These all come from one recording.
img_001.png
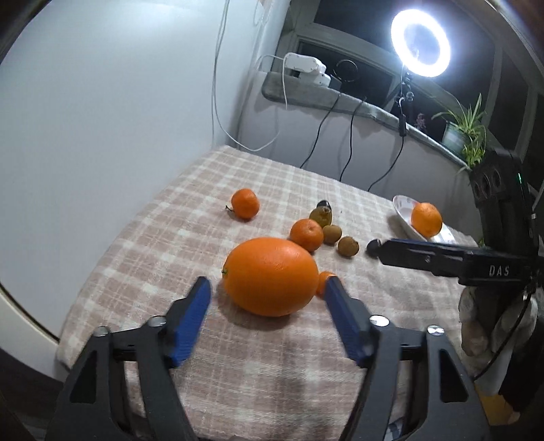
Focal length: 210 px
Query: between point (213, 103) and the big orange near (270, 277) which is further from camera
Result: point (213, 103)
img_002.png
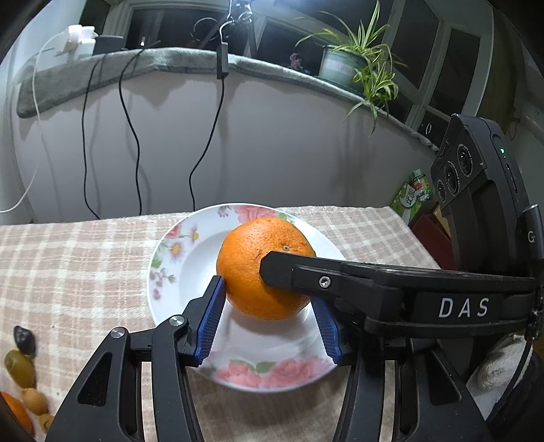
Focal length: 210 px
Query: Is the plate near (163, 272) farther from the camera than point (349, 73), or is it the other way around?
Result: point (349, 73)
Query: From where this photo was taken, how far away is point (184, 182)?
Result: 15.7 in
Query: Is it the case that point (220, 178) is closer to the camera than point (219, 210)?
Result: nope
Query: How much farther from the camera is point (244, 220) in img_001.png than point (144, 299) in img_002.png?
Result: 4.5 in
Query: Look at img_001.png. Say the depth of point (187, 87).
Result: 9.0 in
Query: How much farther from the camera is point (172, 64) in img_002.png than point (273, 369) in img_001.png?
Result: 3.7 in
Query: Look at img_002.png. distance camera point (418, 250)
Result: 12.5 in
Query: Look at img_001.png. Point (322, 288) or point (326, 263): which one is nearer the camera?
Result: point (322, 288)
